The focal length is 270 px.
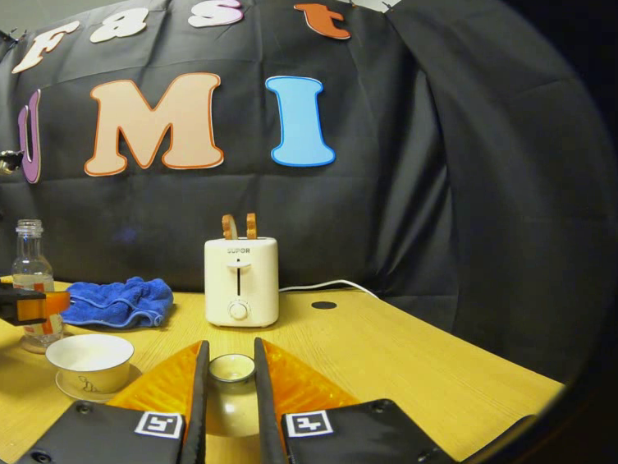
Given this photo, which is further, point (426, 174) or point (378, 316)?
point (426, 174)

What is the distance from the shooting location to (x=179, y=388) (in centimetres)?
8.0

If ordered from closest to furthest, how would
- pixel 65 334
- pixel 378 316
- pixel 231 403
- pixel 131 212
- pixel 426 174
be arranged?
pixel 231 403
pixel 65 334
pixel 378 316
pixel 131 212
pixel 426 174

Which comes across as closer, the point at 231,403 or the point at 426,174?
the point at 231,403

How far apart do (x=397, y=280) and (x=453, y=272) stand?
6.86 inches

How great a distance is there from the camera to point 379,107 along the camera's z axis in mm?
703

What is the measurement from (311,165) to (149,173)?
431mm

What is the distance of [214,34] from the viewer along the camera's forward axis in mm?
611

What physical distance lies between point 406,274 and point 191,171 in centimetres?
67.8

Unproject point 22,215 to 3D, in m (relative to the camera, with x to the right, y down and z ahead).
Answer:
(-0.853, -0.057, 0.440)

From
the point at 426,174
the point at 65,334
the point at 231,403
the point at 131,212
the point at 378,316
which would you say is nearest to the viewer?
the point at 231,403

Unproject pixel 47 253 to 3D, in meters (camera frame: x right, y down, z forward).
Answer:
(-0.773, 0.082, 0.498)

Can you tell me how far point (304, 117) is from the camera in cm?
67.5

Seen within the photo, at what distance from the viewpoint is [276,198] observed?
673 mm

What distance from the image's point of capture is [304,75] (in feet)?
2.244

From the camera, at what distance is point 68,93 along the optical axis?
0.453m

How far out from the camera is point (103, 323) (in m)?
0.308

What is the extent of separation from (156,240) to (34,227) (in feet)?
1.321

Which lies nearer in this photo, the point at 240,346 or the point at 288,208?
the point at 240,346

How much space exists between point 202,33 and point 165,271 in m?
0.904

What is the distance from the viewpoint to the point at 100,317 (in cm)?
32.0

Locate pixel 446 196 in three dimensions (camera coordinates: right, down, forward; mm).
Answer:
(408, -109, 688)

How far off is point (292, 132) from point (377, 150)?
0.245 m
